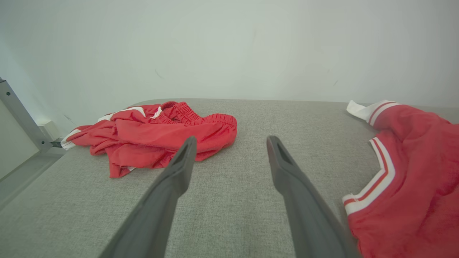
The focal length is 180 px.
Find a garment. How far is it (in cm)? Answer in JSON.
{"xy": [141, 133], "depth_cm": 25.1}
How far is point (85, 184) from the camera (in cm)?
22.6
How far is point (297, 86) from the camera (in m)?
0.576
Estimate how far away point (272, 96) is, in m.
0.601
